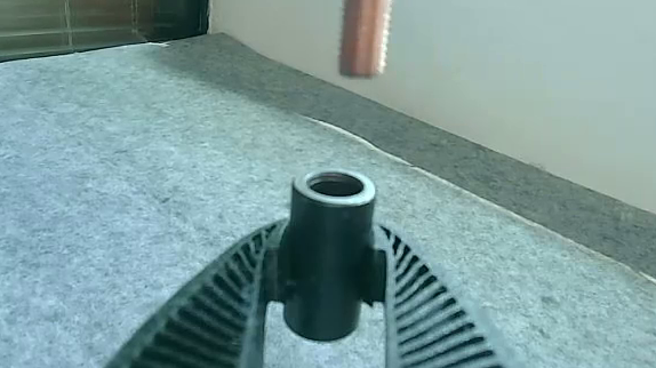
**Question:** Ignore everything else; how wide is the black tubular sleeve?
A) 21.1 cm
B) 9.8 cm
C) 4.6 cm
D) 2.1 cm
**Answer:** D

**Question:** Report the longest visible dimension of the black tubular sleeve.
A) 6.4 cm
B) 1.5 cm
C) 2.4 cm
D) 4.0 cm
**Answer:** D

